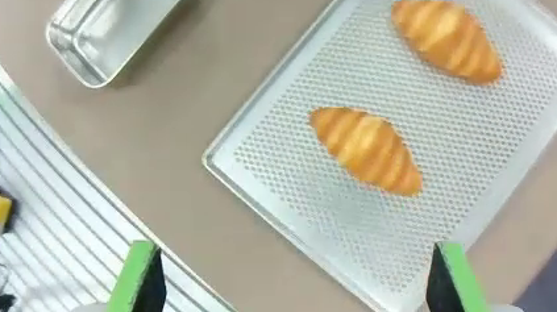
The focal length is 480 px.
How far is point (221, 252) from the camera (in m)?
0.55
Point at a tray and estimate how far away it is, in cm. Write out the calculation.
Pixel: (499, 159)
Edges: (306, 32), (506, 199)
Span in the image = sqrt((506 - 306)^2 + (199 - 32)^2) = 261 px
Actual span ≈ 31.0 cm
Distance = focal length * actual span / span in the image = 480 * 31.0 / 261 = 57.0 cm
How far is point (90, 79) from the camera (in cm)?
53.6
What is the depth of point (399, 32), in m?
0.55
